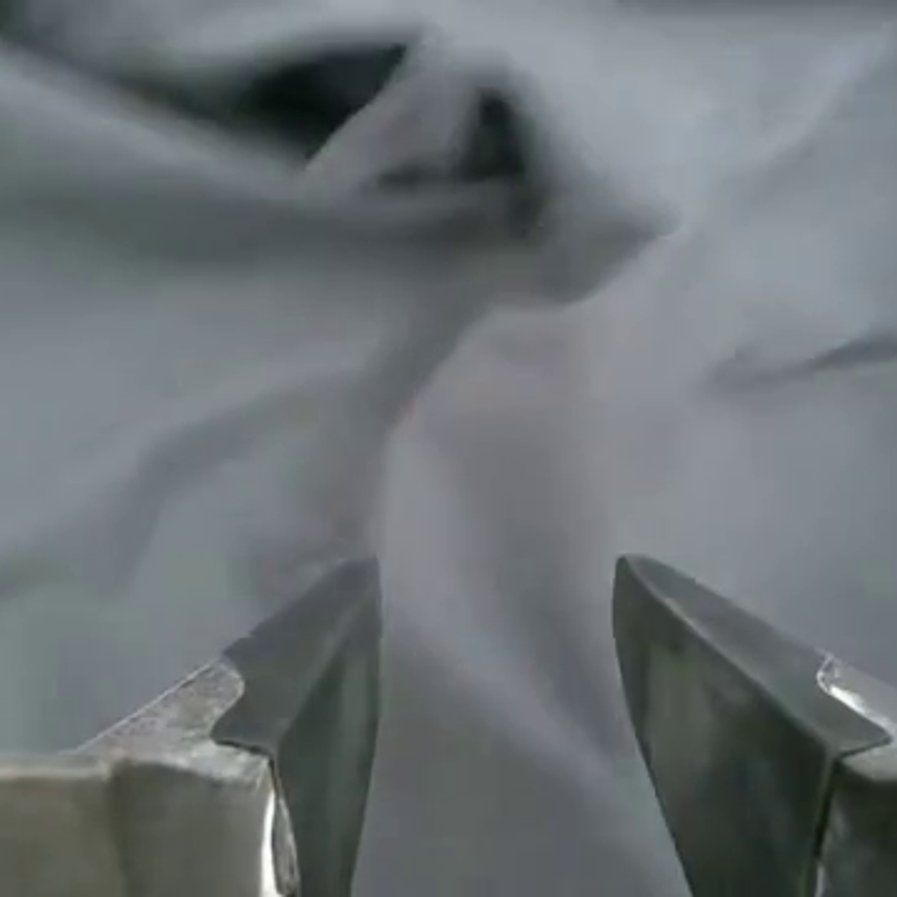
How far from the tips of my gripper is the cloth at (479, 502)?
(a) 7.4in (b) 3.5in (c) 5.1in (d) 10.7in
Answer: b
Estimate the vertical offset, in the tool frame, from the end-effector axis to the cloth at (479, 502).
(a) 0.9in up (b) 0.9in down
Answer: b
